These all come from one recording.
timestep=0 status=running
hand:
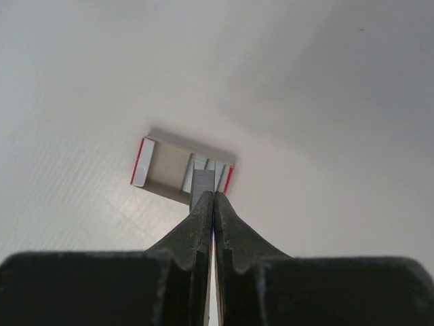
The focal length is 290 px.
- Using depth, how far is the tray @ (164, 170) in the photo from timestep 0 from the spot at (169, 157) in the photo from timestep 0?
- 11 mm
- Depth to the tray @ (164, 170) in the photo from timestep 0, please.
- 218 mm
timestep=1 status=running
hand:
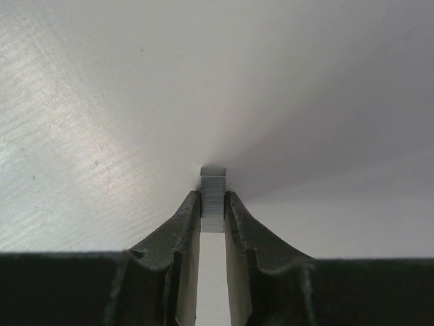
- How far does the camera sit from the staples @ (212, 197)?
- 149 mm
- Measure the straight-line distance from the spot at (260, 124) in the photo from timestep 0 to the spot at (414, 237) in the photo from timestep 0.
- 136 mm
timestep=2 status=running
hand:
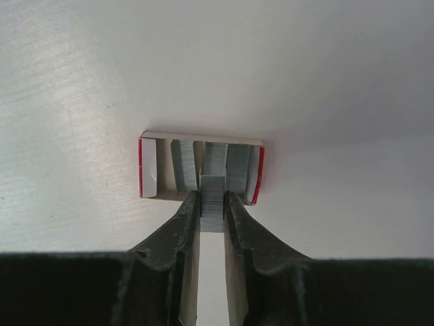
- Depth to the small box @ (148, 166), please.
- 164 mm
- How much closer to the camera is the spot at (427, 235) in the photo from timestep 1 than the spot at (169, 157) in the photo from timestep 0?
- 54 mm
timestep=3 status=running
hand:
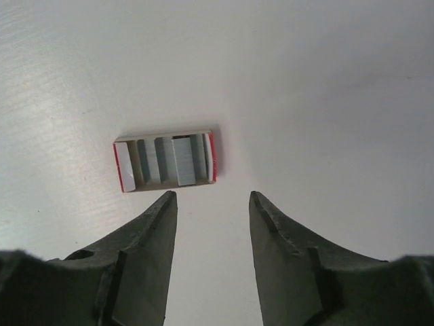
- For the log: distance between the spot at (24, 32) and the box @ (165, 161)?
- 118 mm
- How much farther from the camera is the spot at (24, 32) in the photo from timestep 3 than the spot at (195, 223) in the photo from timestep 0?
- 80 mm
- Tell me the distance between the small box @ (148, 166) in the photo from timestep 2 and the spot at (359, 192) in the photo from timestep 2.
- 128 mm
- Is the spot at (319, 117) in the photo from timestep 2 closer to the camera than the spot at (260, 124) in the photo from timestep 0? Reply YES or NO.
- YES
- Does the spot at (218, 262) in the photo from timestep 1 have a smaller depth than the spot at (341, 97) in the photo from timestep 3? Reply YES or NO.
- YES
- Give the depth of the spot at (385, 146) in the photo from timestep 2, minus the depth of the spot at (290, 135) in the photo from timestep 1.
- 31 mm
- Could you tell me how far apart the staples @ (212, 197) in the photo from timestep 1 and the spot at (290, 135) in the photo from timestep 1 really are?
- 49 mm
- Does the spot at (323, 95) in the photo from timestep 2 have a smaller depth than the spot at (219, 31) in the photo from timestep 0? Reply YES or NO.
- YES
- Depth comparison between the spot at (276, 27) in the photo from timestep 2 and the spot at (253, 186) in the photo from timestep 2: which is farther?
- The spot at (253, 186) in the photo from timestep 2
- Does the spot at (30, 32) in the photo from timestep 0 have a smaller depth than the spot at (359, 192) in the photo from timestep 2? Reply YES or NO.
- NO
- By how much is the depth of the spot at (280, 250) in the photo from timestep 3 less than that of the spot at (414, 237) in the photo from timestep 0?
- 124 mm
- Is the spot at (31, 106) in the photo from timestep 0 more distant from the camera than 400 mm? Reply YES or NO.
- NO
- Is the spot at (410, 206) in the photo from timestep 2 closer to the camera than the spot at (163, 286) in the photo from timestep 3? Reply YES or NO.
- NO
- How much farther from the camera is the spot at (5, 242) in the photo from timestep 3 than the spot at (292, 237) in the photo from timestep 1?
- 63 mm
